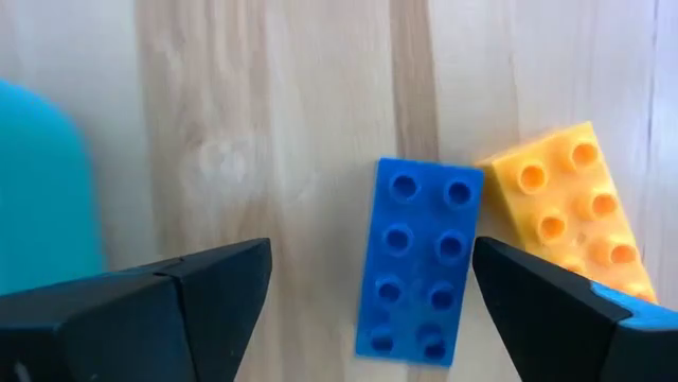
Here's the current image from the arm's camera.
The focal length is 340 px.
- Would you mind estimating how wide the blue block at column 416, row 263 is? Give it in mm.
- 29 mm
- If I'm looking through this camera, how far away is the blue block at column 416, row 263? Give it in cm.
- 10.0 cm
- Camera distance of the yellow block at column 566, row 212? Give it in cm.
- 10.0 cm
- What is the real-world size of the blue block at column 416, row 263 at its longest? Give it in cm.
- 5.9 cm
